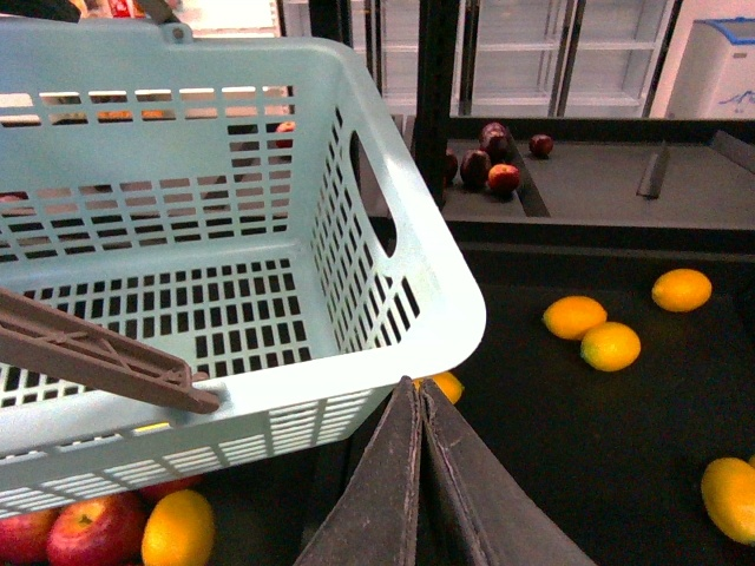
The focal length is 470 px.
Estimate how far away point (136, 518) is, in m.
0.428
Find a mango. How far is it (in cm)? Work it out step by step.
Pixel: (730, 499)
Opposite edges: (727, 458), (727, 535)
Apparent size = 535 - 458 = 77 px
Real size ≈ 7.6 cm
Depth = focal length × real size / apparent size = 470 × 7.6 / 77 = 46.4 cm
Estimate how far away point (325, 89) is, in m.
0.353
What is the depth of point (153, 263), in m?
0.423
